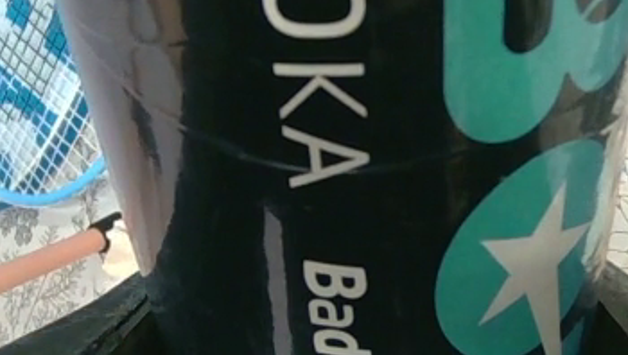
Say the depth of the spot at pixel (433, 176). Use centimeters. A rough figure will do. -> Somewhere near 7 centimeters.
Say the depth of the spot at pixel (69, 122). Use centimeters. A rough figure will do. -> Somewhere near 46 centimeters.
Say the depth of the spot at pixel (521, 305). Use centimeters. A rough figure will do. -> Somewhere near 8 centimeters.
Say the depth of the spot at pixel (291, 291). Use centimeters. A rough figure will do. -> Somewhere near 8 centimeters.
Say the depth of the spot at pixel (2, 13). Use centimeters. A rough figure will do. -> Somewhere near 49 centimeters.
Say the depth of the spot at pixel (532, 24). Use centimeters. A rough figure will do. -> Somewhere near 6 centimeters.
